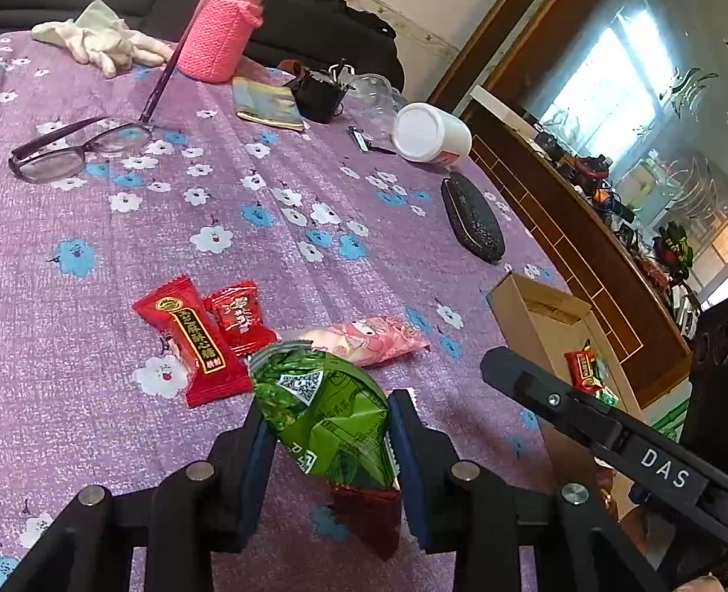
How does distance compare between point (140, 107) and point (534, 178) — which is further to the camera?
point (534, 178)

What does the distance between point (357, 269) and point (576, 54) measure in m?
1.692

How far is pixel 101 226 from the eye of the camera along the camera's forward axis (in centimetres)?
17.5

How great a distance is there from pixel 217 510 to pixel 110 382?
102 millimetres

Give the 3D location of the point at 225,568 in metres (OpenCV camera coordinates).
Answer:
(-0.052, 0.107, 0.110)

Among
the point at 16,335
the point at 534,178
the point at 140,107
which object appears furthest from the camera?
the point at 534,178

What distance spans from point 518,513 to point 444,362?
0.616 ft

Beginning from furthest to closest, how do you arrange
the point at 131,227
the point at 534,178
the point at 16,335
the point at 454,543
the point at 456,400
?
the point at 534,178
the point at 456,400
the point at 131,227
the point at 16,335
the point at 454,543

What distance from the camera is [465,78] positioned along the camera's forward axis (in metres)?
1.446

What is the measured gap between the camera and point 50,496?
87mm

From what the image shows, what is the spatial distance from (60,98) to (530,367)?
1.374 feet

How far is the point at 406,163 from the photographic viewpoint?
19.26 inches

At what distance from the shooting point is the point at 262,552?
0.400 ft

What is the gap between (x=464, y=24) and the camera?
58.08 inches

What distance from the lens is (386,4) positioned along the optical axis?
1.302m

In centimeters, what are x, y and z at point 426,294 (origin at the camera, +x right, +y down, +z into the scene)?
(5.1, -0.2, 29.9)

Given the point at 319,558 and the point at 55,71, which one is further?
the point at 55,71

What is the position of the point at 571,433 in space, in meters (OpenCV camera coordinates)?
(0.086, 0.055, 0.127)

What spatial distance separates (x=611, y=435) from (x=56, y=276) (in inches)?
10.14

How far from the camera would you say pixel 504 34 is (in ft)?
4.198

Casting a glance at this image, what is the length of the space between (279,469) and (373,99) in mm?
474

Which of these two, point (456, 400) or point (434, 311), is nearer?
point (456, 400)

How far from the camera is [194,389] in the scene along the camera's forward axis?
0.146 meters
